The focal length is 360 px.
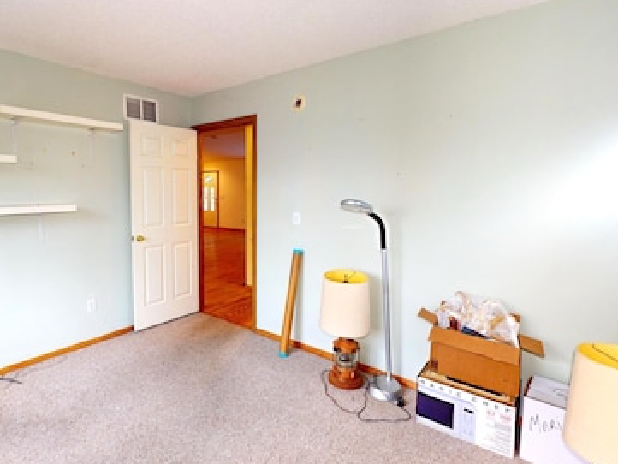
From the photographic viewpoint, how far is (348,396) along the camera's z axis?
8.20ft

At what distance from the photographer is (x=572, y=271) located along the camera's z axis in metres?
2.23

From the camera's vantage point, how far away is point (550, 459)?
2047 mm

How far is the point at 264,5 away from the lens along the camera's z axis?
73.5 inches

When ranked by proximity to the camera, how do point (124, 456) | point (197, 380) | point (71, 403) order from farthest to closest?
1. point (197, 380)
2. point (71, 403)
3. point (124, 456)

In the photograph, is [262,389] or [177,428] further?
[262,389]

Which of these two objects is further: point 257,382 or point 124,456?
point 257,382

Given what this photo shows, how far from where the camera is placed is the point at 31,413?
186 centimetres

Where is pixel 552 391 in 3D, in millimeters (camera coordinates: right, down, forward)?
(1157, 796, 2169)

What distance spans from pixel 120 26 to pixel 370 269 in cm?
234

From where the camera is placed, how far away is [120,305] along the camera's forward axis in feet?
9.85

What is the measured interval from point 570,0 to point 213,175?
889 centimetres

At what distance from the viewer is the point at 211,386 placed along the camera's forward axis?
2389 millimetres

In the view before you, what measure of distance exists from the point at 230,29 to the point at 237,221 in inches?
313

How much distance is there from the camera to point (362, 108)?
8.83 feet

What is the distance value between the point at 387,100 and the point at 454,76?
0.40 m

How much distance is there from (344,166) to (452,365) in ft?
4.76

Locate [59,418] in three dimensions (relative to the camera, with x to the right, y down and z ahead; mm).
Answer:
(-1486, 1101, 1858)

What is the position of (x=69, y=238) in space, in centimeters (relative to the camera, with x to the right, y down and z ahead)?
(-198, 6, 255)

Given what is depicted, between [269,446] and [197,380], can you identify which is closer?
[269,446]

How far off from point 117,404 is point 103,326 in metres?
1.06

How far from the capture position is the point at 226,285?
486cm

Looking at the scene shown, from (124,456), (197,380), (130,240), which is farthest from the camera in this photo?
(130,240)
